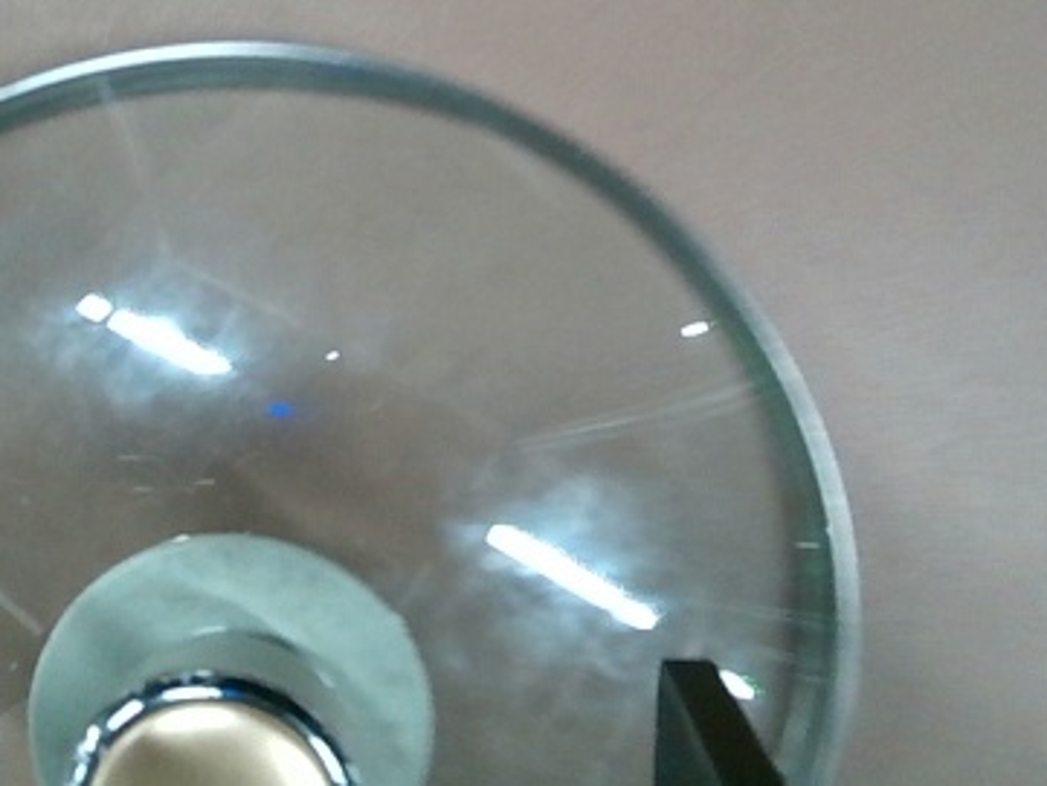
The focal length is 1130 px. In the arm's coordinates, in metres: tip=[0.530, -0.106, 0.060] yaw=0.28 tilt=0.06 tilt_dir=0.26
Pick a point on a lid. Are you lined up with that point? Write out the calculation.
Lid: at (262, 390)
Where the gripper would land: (327, 627)
Error right in the picture ≈ -0.012 m
Error up in the picture ≈ 0.038 m
Picture right, in the arm's axes = (cos(yaw), sin(yaw)) = (cos(0.28), sin(0.28)) = (0.961, 0.276)
Picture up, in the arm's axes = (-sin(yaw), cos(yaw)) = (-0.276, 0.961)
Move = error right × picture right + error up × picture up = -0.012 × (0.961, 0.276) + 0.038 × (-0.276, 0.961) = (-0.022, 0.033) m
New position = tip + move = (0.530, -0.106) + (-0.022, 0.033) = (0.508, -0.073) m
Distance to move = √((-0.022)² + 0.033²) = 0.040 m
Lined up (within 0.02 m)? 0.040 ≥ 0.02, so no
